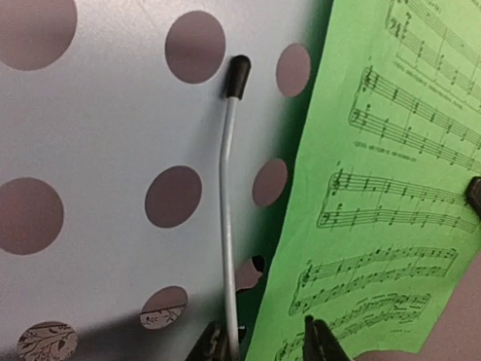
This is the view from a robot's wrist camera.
the green page ahead of fingertips along the tool axis:
0.083 m
TCP line-up move for the green page:
right 0.077 m / up 0.056 m
